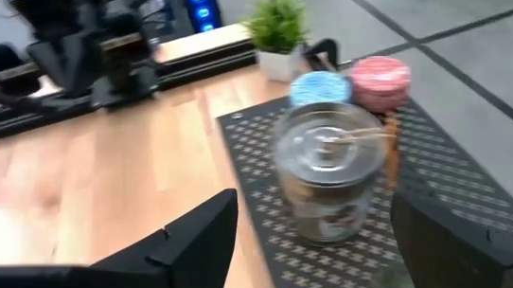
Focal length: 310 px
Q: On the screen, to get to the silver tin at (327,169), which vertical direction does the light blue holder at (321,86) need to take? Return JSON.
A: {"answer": "down"}
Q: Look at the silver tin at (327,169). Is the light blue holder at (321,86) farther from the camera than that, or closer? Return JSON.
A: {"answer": "farther"}
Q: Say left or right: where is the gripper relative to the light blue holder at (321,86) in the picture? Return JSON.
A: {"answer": "left"}
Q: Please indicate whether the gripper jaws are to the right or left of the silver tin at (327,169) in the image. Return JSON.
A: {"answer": "left"}
